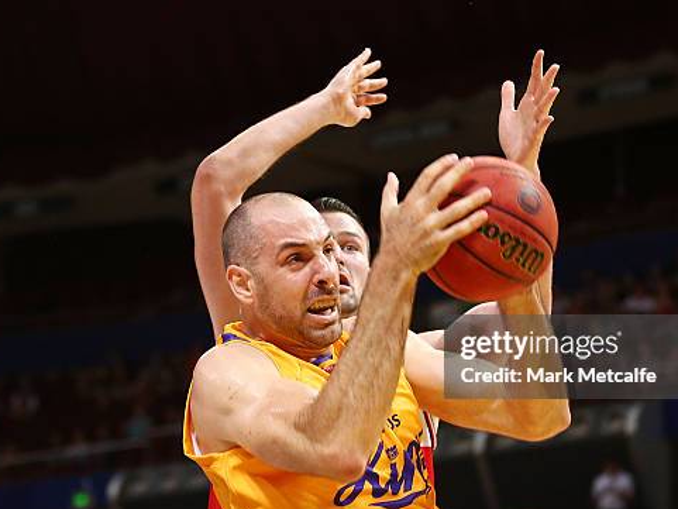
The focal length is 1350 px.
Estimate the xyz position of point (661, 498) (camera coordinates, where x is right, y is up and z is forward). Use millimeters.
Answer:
(3610, -2727, 14978)

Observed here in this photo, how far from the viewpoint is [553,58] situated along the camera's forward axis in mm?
19128

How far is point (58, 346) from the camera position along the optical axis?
23644 millimetres

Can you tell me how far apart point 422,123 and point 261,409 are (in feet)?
59.0

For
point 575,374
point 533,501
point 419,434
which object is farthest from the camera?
point 533,501

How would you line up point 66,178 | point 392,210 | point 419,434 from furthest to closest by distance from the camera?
point 66,178 > point 419,434 > point 392,210

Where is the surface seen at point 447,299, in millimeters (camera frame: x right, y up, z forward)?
(1568, -652, 19422)

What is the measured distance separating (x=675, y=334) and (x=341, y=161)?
1080cm

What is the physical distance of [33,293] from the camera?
2600 centimetres

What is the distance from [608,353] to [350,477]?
422 inches

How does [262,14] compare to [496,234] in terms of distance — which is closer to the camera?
[496,234]

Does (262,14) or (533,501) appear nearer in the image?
(533,501)

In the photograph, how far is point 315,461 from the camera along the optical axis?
3.41 m

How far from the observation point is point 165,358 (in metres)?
21.6

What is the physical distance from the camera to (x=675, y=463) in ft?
50.0

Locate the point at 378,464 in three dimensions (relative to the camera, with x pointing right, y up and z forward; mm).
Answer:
(114, -607, 3890)

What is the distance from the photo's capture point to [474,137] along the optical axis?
853 inches

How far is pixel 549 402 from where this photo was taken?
4192 millimetres

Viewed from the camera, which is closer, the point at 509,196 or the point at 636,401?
the point at 509,196

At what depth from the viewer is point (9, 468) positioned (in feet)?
62.5

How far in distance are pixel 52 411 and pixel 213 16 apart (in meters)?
6.75

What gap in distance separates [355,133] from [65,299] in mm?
6949

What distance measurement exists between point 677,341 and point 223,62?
11.1 meters
